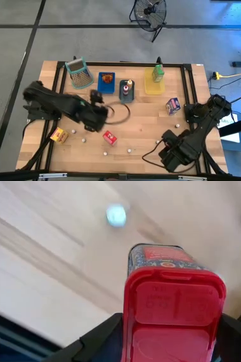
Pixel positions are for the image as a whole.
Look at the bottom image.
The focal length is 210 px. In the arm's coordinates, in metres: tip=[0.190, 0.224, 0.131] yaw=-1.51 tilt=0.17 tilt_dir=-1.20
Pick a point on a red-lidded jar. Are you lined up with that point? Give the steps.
Red-lidded jar: pixel (172, 320)
Where the gripper would land: (171, 323)
Error right in the picture ≈ -0.003 m
Error up in the picture ≈ 0.007 m
Picture right, in the arm's axes = (cos(yaw), sin(yaw)) = (cos(-1.51), sin(-1.51)) = (0.061, -0.998)
Picture up, in the arm's axes = (-sin(yaw), cos(yaw)) = (0.998, 0.061)
Move = error right · picture right + error up · picture up = -0.003 · (0.061, -0.998) + 0.007 · (0.998, 0.061) = (0.007, 0.003) m
Goal = tip + move = (0.190, 0.224) + (0.007, 0.003) = (0.197, 0.227) m
Distance to move = √(0.007² + 0.003²) = 0.008 m
Lined up (within 0.02 m)? 0.008 < 0.02, so yes
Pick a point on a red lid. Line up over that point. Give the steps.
Red lid: pixel (130, 340)
Where the gripper would land: (171, 323)
Error right in the picture ≈ -0.022 m
Error up in the picture ≈ -0.004 m
Picture right, in the arm's axes = (cos(yaw), sin(yaw)) = (cos(-1.51), sin(-1.51)) = (0.061, -0.998)
Picture up, in the arm's axes = (-sin(yaw), cos(yaw)) = (0.998, 0.061)
Move = error right · picture right + error up · picture up = -0.022 · (0.061, -0.998) + (-0.004) · (0.998, 0.061) = (-0.005, 0.022) m
Goal = tip + move = (0.190, 0.224) + (-0.005, 0.022) = (0.185, 0.246) m
Distance to move = √((-0.005)² + 0.022²) = 0.023 m
Lined up before moving (within 0.02 m)? 0.023 ≥ 0.02, so no
